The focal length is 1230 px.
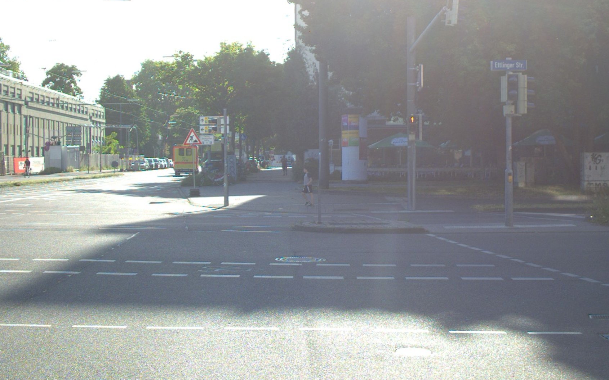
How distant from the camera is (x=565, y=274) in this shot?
56.2 ft

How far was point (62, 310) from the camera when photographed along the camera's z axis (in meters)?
12.6

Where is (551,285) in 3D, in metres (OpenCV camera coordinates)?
(3.15, 1.22, 15.72)

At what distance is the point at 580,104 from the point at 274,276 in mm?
29003

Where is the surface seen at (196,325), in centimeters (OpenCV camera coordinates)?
(-103, 128, 1179)

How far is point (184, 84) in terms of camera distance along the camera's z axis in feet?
257

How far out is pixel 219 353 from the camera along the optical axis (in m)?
10.1

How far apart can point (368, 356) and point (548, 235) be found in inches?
553

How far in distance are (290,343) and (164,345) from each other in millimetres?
1076

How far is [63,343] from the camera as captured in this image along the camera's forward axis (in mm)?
10354

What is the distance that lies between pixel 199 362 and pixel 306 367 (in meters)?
0.85

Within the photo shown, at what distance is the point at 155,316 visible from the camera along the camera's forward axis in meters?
12.3

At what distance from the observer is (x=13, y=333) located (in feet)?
35.9

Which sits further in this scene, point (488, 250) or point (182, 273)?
point (488, 250)

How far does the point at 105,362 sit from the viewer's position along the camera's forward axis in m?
9.50

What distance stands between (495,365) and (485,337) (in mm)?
1531

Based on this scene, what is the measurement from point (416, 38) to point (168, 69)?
3607cm

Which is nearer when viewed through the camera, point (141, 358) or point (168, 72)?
point (141, 358)

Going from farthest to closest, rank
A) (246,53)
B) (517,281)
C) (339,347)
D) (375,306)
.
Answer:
(246,53)
(517,281)
(375,306)
(339,347)

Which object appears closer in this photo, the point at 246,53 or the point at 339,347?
the point at 339,347

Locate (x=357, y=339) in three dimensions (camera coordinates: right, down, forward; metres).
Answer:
(0.46, 1.31, 10.87)

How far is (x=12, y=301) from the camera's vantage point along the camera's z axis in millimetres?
13386

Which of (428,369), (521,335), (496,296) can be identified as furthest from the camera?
(496,296)
